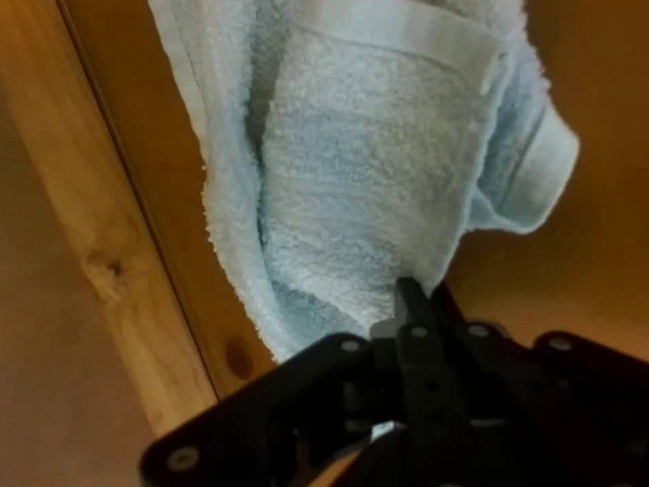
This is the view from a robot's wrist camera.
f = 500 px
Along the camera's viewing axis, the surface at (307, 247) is 6.5 inches out.
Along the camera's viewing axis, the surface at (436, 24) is 5.3 inches out.
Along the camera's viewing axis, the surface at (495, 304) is 6.6 inches out.
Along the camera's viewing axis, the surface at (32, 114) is 9.7 inches out.
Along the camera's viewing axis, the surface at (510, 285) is 6.3 inches out.
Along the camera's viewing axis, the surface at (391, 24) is 5.5 inches out.
